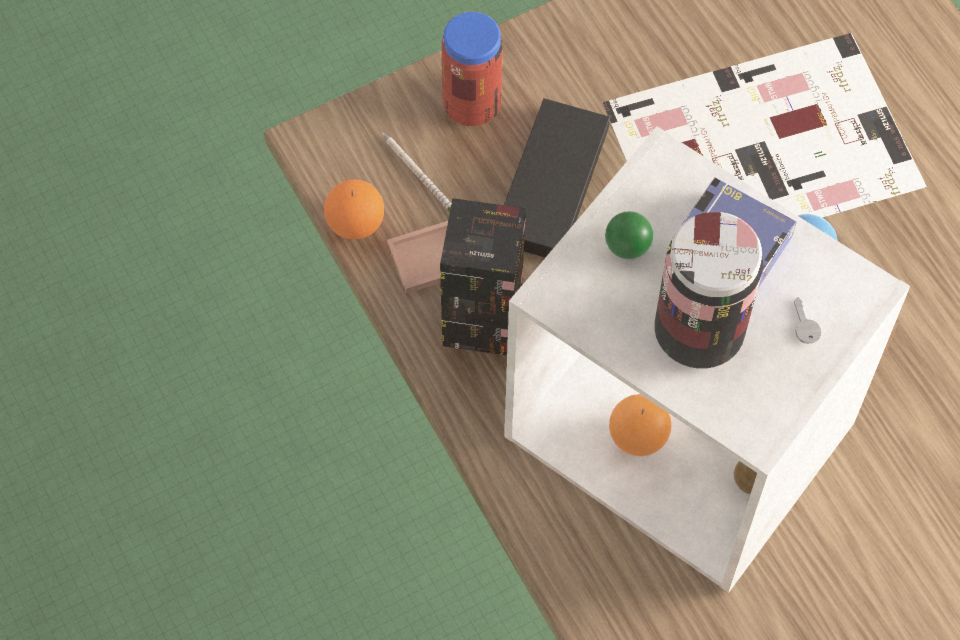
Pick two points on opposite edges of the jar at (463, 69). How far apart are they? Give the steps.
Actual span ~ 6.2 cm
Endpoints: (442, 69), (501, 69)
Span in pixels = 501 - 442 = 59 px
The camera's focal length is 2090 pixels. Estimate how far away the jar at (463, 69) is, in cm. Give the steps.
Distance from the camera = focal length * actual span / span in pixels = 2090 * 6.2 / 59 = 219.6 cm
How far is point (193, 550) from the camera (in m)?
3.051
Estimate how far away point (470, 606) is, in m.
3.014
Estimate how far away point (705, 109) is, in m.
2.297
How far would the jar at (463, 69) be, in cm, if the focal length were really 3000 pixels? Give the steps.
Distance from the camera = focal length * actual span / span in pixels = 3000 * 6.2 / 59 = 315.3 cm
